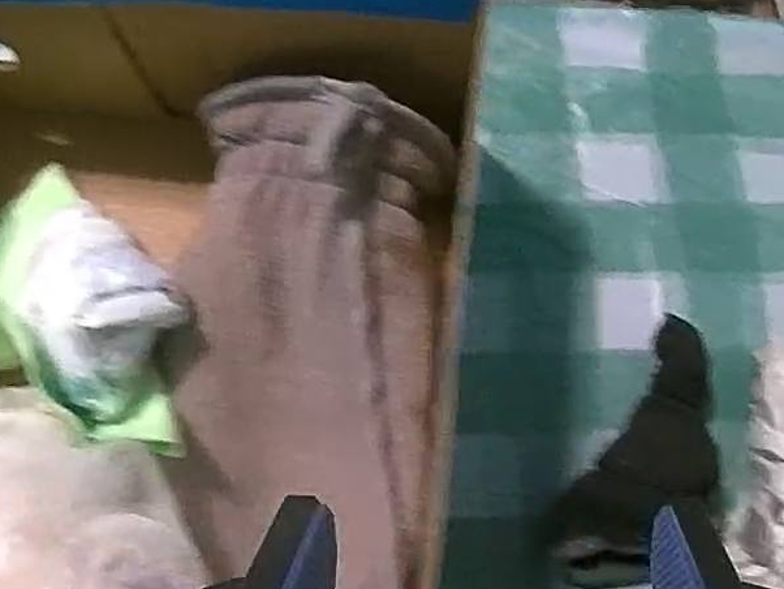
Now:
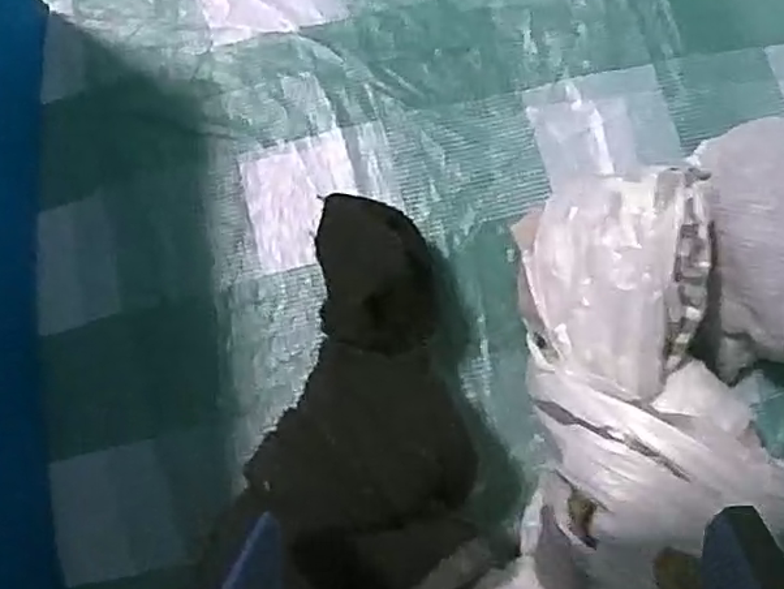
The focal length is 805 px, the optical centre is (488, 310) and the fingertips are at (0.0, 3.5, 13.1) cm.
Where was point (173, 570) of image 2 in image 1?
[511, 518]
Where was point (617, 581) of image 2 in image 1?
out of view
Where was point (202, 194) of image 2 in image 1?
[571, 292]
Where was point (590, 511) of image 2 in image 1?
[782, 508]
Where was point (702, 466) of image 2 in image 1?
out of view
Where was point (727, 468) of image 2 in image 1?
out of view
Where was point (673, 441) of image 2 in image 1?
out of view
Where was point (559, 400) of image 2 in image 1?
[771, 448]
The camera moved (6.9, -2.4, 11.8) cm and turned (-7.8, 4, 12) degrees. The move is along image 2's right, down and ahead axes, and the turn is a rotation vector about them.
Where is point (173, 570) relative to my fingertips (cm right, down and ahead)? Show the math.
Match in image 1: (511, 518)
Lens distortion: too large to triangulate
Estimated depth ~ 16.1 cm
Right of the camera ~ -6.9 cm
Down from the camera ~ 5.7 cm
Offset = (right, down, depth) - fingertips = (-6.9, 5.7, 16.1) - (0.0, 3.5, 13.1) = (-6.9, 2.2, 3.0) cm
Between the fingers? no
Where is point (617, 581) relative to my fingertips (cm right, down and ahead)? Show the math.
Match in image 1: out of view, so can't triangulate
Estimated depth ~ 13.2 cm
Right of the camera ~ 2.2 cm
Down from the camera ~ 4.7 cm
Offset = (right, down, depth) - fingertips = (2.2, 4.7, 13.2) - (0.0, 3.5, 13.1) = (2.2, 1.2, 0.1) cm
Between the fingers? maybe
